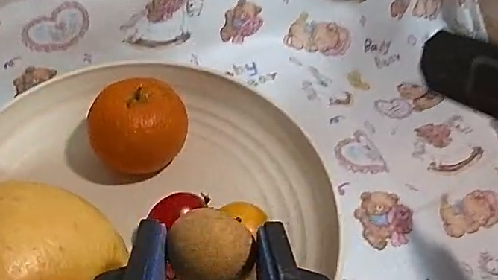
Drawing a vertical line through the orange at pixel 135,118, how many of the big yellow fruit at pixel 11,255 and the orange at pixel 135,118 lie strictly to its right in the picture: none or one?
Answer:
none
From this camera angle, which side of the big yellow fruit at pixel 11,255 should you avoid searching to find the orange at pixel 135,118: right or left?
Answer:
left
